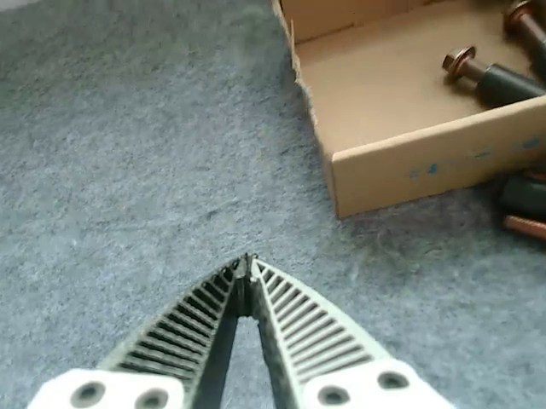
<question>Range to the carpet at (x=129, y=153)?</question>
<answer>26.8 centimeters</answer>
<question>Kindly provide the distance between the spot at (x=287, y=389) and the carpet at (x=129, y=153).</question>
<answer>22.6 centimeters</answer>
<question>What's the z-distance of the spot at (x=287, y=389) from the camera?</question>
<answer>8.2 centimeters</answer>
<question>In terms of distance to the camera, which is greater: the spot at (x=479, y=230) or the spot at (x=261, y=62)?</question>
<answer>The spot at (x=261, y=62)</answer>
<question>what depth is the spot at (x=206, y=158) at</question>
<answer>25.0 centimeters</answer>
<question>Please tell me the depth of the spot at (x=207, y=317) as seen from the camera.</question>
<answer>10.0 centimeters</answer>
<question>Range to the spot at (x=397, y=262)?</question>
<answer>18.6 centimeters</answer>
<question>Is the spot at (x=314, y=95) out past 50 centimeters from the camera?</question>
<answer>No</answer>
